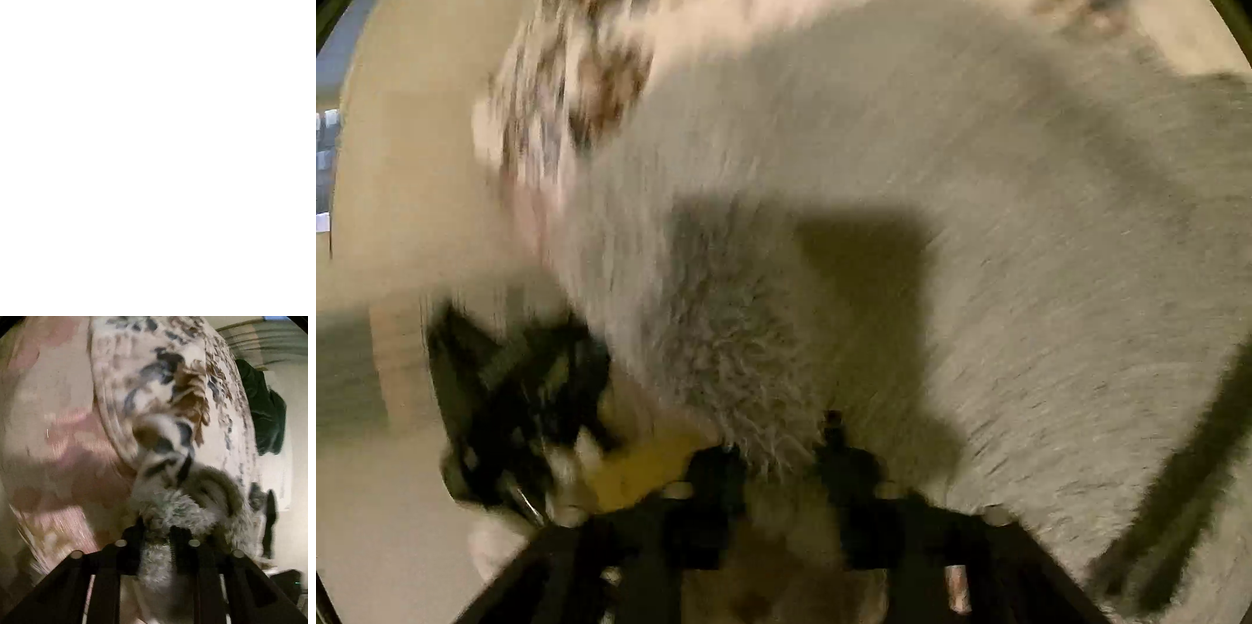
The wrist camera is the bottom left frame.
Measured from the camera, the farther of point 253,393 and point 64,394 is point 253,393.
Measured from the camera, the farther of point 173,539 and point 91,447 is point 91,447.
Measured from the camera, the farther of point 49,541 and point 81,383 is point 81,383.
